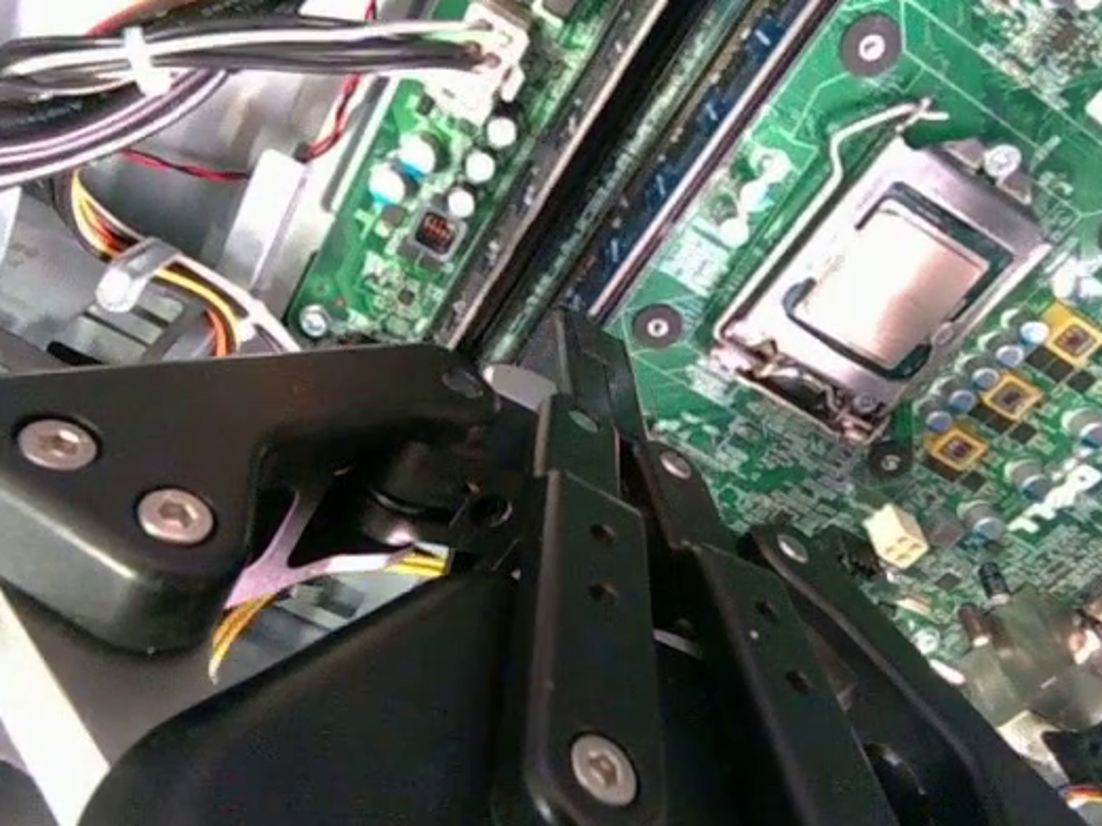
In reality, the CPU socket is 68 mm wide.
